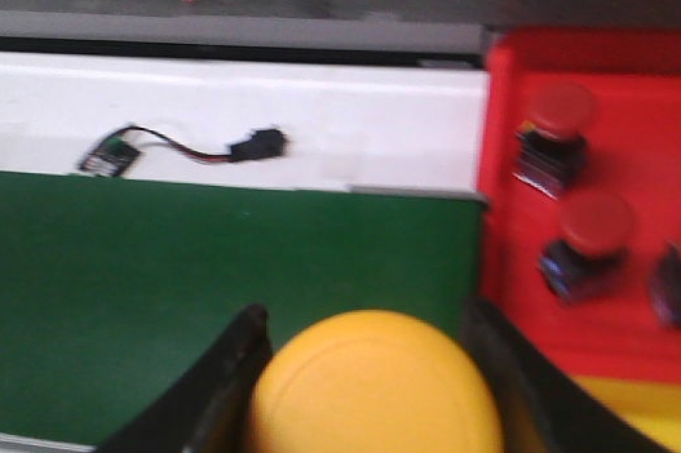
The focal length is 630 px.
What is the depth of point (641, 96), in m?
0.448
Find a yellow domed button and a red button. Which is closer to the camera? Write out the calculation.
Yellow domed button: pixel (374, 411), depth ≈ 8.6 cm
Red button: pixel (595, 217), depth ≈ 32.0 cm
Comparison: 8.6 < 32.0
Closer: yellow domed button
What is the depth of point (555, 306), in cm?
37.3
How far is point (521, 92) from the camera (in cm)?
46.2
